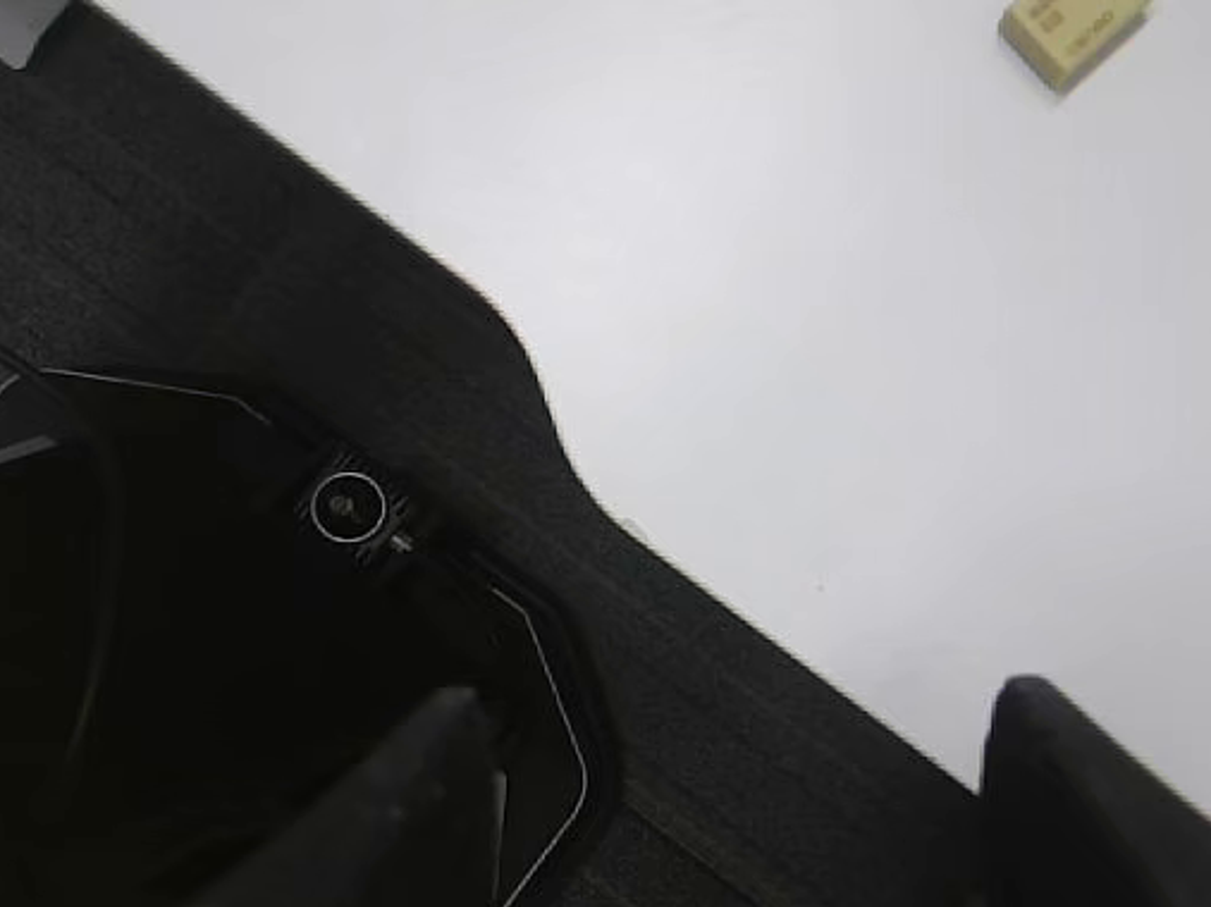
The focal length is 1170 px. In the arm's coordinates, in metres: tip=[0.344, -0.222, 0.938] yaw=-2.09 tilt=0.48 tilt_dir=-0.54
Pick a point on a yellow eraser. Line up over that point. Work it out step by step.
Yellow eraser: pixel (1064, 36)
Spot straight below the gripper: (726, 672)
Error right in the picture ≈ 0.080 m
Error up in the picture ≈ 0.148 m
Picture right, in the arm's axes = (cos(yaw), sin(yaw)) = (cos(-2.09), sin(-2.09)) = (-0.496, -0.868)
Picture up, in the arm's axes = (-sin(yaw), cos(yaw)) = (0.868, -0.496)
Move = error right × picture right + error up × picture up = 0.080 × (-0.496, -0.868) + 0.148 × (0.868, -0.496) = (0.089, -0.143) m
Target = tip + move = (0.344, -0.222) + (0.089, -0.143) = (0.433, -0.365) m
Length of the move = √(0.089² + (-0.143)²) = 0.168 m
Lined up to begin with (within 0.02 m)? 0.168 ≥ 0.02, so no
